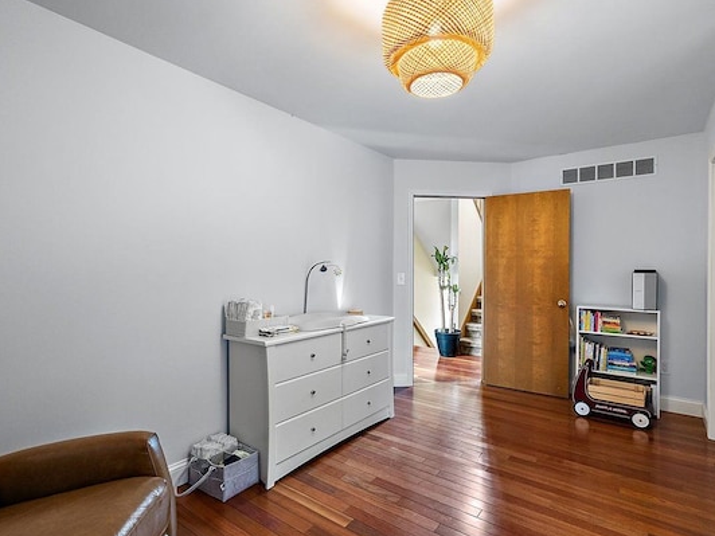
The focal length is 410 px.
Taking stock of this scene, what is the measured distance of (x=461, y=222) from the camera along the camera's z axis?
619 centimetres

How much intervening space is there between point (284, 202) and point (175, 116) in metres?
0.92

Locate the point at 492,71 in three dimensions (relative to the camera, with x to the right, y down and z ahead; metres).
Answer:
(0.79, -1.15, 2.37)

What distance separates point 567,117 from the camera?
3.09 meters

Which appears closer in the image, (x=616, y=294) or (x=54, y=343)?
(x=54, y=343)

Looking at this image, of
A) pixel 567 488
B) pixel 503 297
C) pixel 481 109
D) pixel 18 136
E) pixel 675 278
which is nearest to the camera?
pixel 18 136

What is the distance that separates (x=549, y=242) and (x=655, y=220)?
890mm

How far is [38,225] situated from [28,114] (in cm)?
48

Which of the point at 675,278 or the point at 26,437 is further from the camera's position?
the point at 675,278

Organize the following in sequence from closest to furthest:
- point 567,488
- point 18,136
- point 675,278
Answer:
1. point 18,136
2. point 567,488
3. point 675,278

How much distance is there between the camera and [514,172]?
4.44 metres

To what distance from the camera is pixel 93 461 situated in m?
1.57

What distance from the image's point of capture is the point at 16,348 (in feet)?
5.80

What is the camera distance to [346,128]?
3.37m

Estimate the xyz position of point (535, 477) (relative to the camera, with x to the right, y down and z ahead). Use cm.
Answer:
(106, 125, 241)

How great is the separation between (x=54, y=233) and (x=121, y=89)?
81 cm

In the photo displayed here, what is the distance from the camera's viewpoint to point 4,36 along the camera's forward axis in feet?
5.72

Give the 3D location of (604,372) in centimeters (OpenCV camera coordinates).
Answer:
(219, 93, 358)

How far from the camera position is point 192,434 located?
2430mm

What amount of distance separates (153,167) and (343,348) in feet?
5.38

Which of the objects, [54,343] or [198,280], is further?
[198,280]

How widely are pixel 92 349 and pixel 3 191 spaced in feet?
2.59

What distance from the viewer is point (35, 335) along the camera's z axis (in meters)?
1.82
